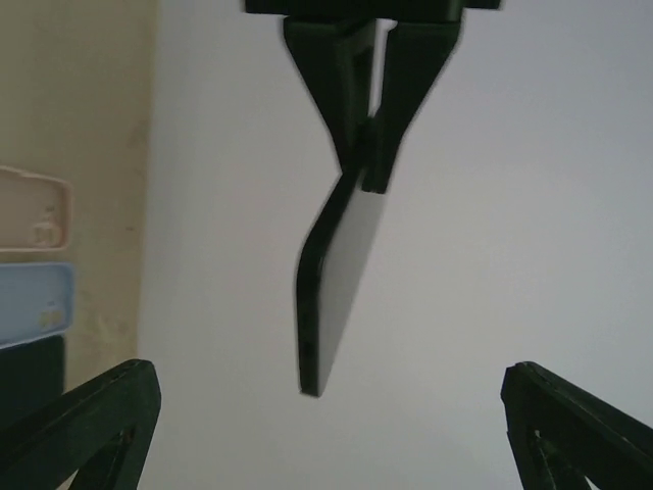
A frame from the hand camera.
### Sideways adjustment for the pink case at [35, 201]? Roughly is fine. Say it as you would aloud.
left thirty centimetres

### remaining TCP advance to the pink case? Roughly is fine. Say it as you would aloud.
thirty centimetres

